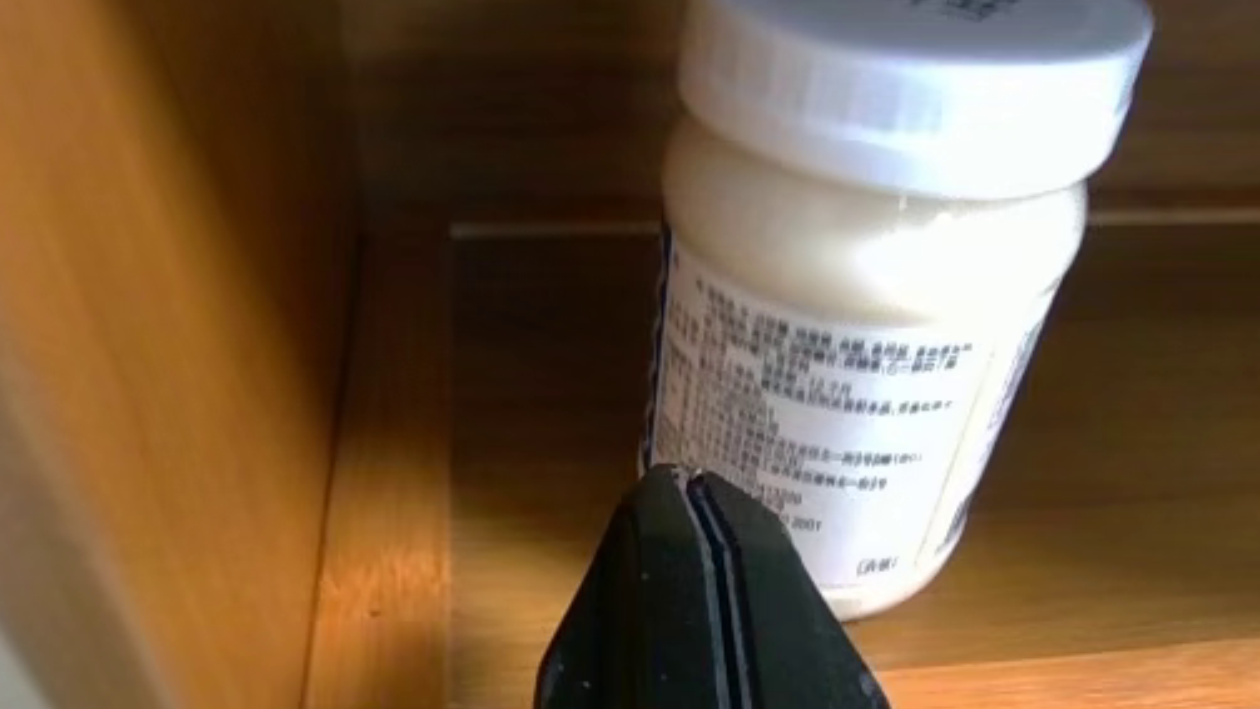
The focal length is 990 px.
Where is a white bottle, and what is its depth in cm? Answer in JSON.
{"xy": [908, 88], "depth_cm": 10.4}
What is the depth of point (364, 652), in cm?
15.2
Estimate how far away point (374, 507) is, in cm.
17.7
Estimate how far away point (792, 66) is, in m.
0.107
